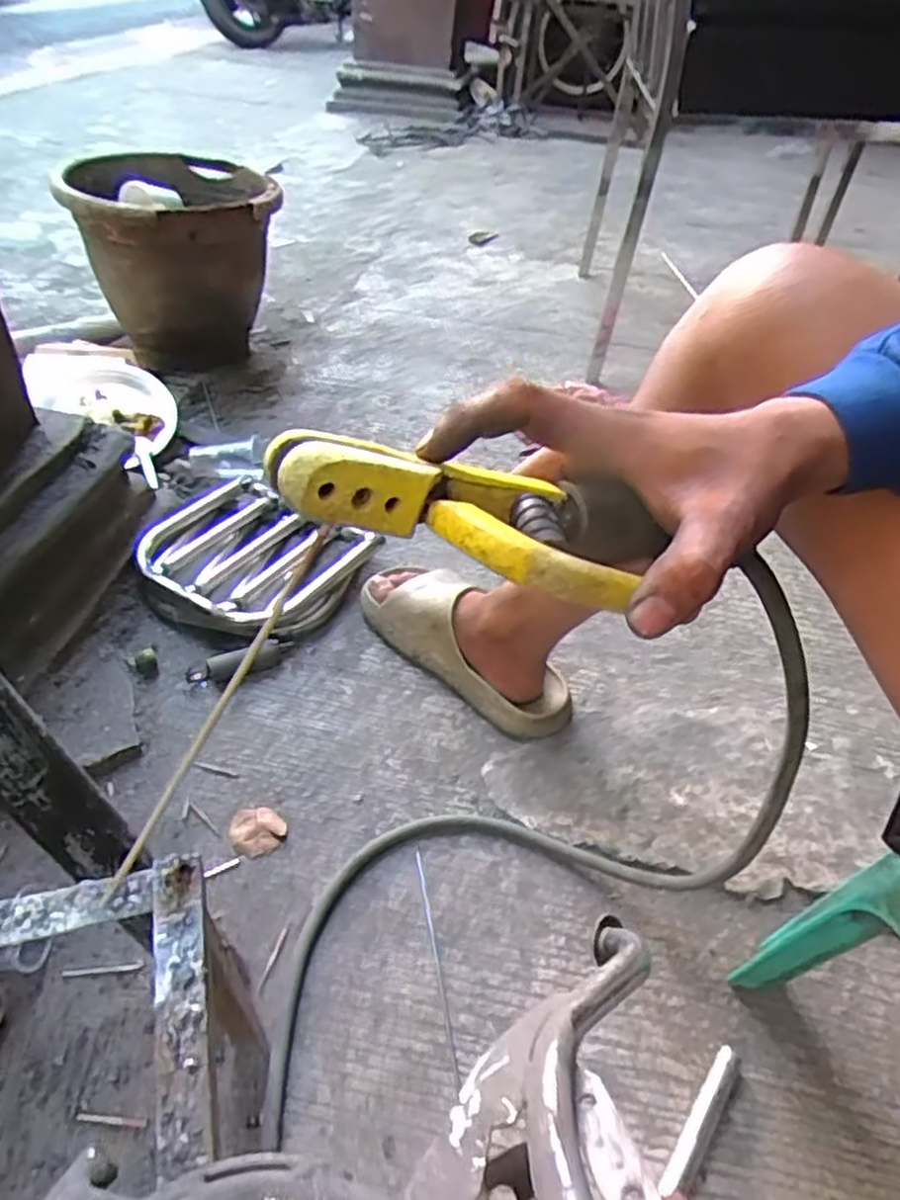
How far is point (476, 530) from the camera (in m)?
0.275
